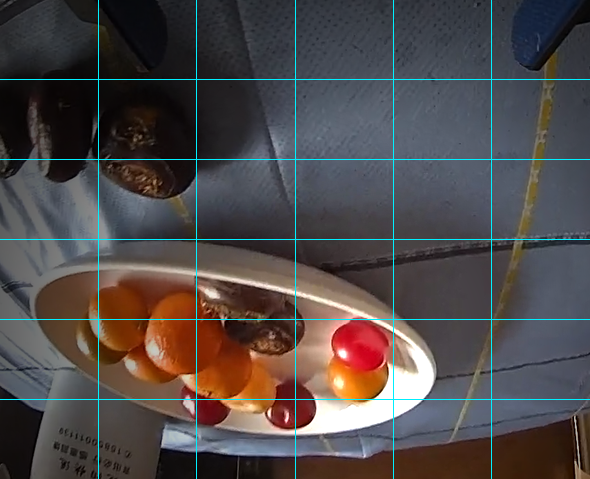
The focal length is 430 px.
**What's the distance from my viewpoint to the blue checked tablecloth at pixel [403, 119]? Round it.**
~6 in

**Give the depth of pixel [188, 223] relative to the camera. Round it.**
~8 in

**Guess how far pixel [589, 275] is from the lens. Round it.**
~8 in

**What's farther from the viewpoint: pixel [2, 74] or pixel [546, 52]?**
Pixel [2, 74]

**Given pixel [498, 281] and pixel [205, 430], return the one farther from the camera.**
Pixel [205, 430]

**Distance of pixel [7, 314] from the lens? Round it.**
~13 in

